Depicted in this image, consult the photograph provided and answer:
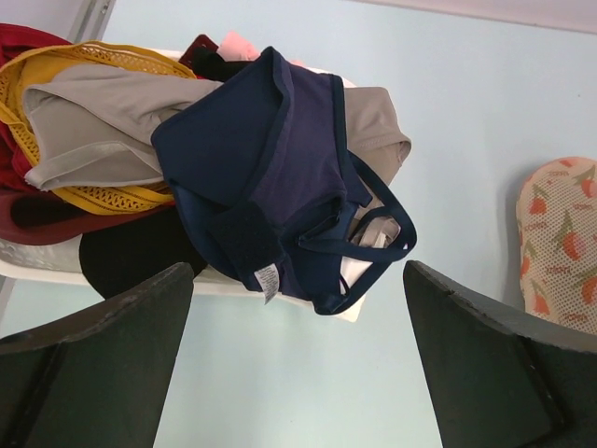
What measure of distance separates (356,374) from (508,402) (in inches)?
11.73

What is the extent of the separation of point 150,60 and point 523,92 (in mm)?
497

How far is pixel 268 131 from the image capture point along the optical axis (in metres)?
0.254

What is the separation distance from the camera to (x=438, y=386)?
0.114 metres

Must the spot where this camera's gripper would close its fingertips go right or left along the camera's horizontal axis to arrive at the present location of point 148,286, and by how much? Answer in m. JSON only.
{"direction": "left", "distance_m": 0.046}

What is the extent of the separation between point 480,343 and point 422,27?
0.586 metres

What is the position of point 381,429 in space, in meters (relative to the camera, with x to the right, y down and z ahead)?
(0.075, 0.189, 0.338)

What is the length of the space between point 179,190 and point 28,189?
0.417 feet

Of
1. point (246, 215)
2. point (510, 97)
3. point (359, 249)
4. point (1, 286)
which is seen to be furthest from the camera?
point (510, 97)

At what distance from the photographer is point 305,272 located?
0.871ft

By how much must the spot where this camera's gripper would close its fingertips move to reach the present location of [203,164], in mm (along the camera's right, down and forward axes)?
(-65, -60, 101)

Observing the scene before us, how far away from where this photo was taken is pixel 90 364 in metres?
0.078

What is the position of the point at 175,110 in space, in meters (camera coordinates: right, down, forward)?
(-0.101, -0.094, 0.292)

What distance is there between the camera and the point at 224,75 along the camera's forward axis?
0.345 m

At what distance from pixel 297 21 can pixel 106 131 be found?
369mm

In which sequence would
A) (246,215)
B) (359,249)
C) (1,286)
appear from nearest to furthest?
(246,215), (359,249), (1,286)

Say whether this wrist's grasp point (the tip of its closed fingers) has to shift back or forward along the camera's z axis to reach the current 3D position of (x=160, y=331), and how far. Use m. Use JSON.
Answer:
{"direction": "back", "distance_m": 0.034}

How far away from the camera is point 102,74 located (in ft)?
0.976

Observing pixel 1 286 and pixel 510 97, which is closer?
pixel 1 286

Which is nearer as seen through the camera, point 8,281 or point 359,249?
point 359,249

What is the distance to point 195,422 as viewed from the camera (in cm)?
32.6

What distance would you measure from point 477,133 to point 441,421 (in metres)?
0.455

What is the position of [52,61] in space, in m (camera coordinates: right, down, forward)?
(-0.207, -0.138, 0.300)

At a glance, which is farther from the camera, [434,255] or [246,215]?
[434,255]

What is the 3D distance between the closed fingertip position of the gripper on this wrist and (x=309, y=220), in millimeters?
118

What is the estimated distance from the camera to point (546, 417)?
0.218 ft

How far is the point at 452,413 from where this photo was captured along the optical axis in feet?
0.340
